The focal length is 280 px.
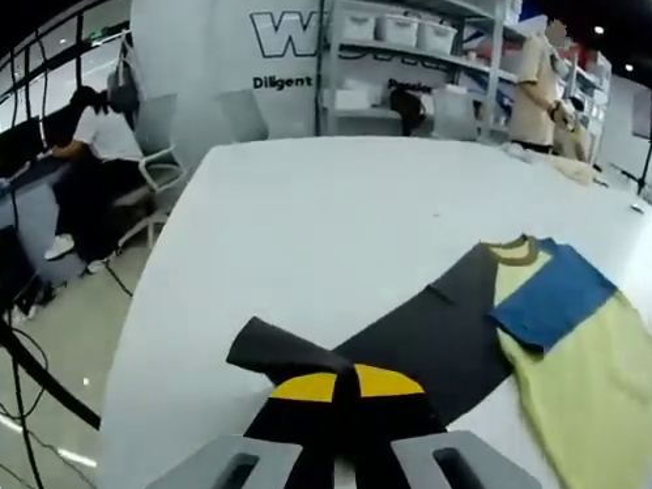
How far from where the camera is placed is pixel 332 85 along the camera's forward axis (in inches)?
67.26

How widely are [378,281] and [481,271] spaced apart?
0.151 metres

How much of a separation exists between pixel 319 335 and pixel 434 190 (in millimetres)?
443

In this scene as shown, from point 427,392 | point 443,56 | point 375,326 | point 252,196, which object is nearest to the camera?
point 427,392

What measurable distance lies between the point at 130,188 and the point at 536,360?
5.945 feet

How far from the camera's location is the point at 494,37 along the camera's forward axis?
5.120 feet

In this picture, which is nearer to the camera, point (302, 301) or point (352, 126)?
point (302, 301)

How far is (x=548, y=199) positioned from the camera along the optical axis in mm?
586

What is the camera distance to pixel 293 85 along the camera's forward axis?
216.2cm

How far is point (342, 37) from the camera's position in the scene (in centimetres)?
156.8

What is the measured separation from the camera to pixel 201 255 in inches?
14.59

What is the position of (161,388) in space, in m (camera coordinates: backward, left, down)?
(-0.201, 0.157, 0.134)

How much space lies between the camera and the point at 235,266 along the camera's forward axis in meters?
0.353

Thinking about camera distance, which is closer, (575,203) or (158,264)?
(158,264)

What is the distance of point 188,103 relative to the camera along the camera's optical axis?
138.8 cm

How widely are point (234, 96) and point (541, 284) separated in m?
1.885

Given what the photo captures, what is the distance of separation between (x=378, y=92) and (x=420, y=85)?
656 mm

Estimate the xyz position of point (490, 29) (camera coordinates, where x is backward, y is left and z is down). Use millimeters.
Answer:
(-1866, -1702, -2303)

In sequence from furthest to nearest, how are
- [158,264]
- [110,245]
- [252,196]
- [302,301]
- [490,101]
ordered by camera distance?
[490,101] → [110,245] → [252,196] → [158,264] → [302,301]

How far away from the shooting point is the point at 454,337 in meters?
0.251

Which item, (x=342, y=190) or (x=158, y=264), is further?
(x=342, y=190)

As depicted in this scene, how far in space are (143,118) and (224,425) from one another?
2023 mm

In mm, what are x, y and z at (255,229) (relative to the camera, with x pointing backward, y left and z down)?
(-426, 111, -24)
